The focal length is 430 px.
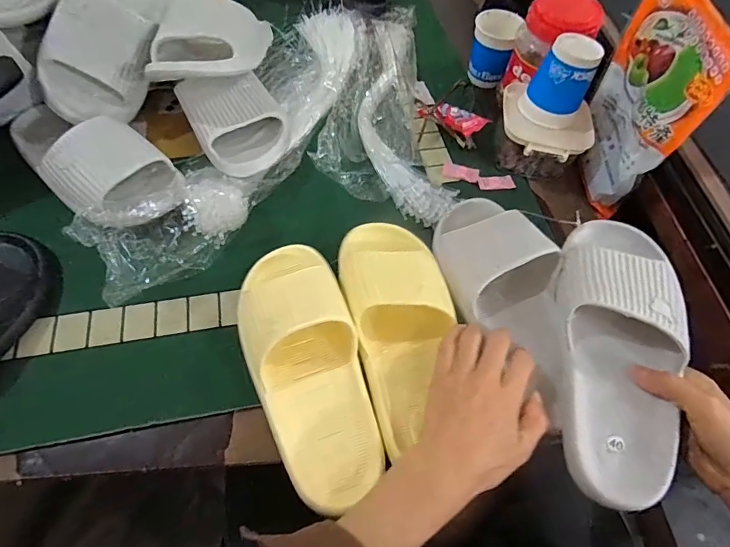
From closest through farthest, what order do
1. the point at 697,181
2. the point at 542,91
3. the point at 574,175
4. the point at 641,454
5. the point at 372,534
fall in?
the point at 372,534 → the point at 641,454 → the point at 697,181 → the point at 542,91 → the point at 574,175

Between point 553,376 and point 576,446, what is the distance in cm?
6.7

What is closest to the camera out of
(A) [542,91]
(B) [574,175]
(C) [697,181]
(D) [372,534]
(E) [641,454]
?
(D) [372,534]

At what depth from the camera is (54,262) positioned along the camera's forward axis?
0.449 m

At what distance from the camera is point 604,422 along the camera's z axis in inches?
14.29

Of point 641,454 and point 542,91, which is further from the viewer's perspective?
point 542,91

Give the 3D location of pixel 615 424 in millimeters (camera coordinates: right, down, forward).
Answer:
(209, 126, 360)

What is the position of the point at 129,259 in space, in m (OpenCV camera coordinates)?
(-0.224, -0.014, 0.410)

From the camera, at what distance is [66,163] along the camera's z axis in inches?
17.41

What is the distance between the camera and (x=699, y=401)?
1.103ft

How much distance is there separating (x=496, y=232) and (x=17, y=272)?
48.0 centimetres

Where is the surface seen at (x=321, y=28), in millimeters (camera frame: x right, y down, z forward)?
(-67, -372, 653)

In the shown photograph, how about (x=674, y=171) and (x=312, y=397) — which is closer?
(x=312, y=397)

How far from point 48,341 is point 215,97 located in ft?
1.035

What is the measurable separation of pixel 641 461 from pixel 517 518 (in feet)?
0.603

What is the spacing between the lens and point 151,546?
0.689 m

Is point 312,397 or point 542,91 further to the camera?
point 542,91

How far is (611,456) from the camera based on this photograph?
348 millimetres

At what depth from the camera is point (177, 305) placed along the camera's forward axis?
1.448 feet

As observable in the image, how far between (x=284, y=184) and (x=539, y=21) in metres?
0.365

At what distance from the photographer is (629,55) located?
49.3 cm

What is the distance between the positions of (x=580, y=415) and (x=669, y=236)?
0.259 m

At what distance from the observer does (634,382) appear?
365mm
